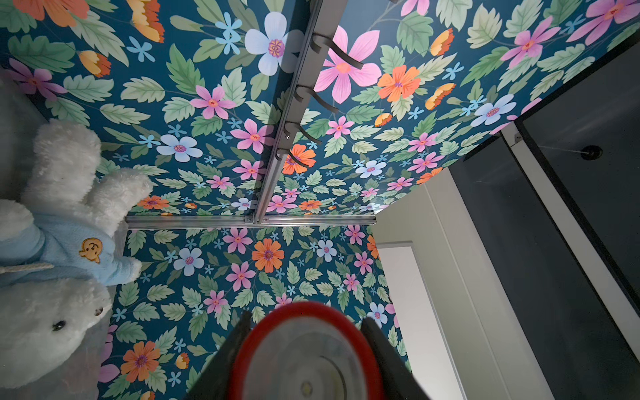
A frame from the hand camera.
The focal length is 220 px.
Prompt: Work out how far the spot at (x=294, y=202) is from the camera's viewpoint. Use cm.
Response: 79.1

Prompt: How far away from the viewer does the spot at (x=152, y=364) sit? Use cm.
Response: 63.2

Prompt: Between the spot at (x=294, y=202) and the spot at (x=363, y=163), how far is it? Use cm.
Response: 28.5

Prompt: Depth estimate for the spot at (x=259, y=30), please. Use cm.
Response: 30.7

Prompt: From this vantage point, how far off is the spot at (x=166, y=42)? Use cm.
Response: 30.2

